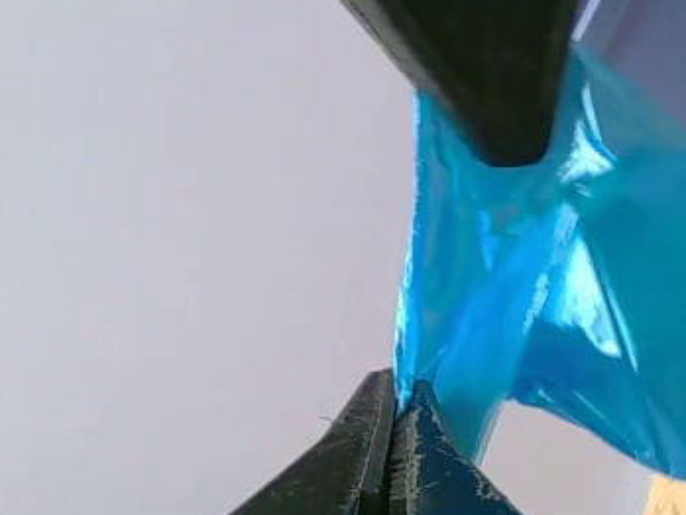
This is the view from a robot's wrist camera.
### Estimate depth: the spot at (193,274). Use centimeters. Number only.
57.8

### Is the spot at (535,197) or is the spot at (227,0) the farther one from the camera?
spot at (227,0)

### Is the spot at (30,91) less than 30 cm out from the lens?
no

